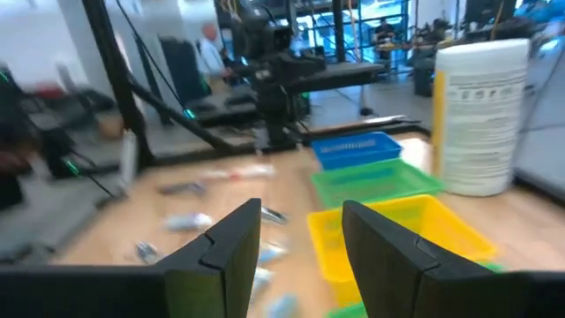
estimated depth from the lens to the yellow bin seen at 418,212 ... 34.2 centimeters.
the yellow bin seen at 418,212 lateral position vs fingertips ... Right 15.6 centimeters.
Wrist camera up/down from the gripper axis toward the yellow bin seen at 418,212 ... Down.
